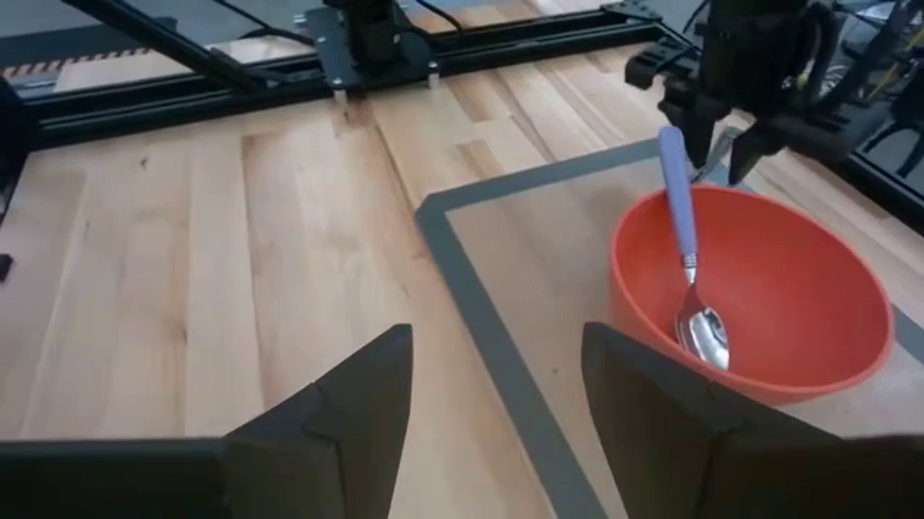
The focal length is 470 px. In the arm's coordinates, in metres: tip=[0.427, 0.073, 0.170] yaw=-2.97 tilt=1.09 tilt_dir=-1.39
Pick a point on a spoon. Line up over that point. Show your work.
Spoon: at (687, 258)
Where the gripper would land: below the image
Error right in the image ≈ 0.131 m
Error up in the image ≈ 0.142 m
Image right, in the arm's axes = (cos(yaw), sin(yaw)) = (cos(-2.97), sin(-2.97)) = (-0.985, -0.171)
Image up, in the arm's axes = (-sin(yaw), cos(yaw)) = (0.171, -0.985)
Move = error right × image right + error up × image up = 0.131 × (-0.985, -0.171) + 0.142 × (0.171, -0.985) = (-0.105, -0.162) m
New position = tip + move = (0.427, 0.073) + (-0.105, -0.162) = (0.322, -0.089) m
Length of the move = √((-0.105)² + (-0.162)²) = 0.193 m
Lined up to begin with (within 0.02 m)? 0.193 ≥ 0.02, so no
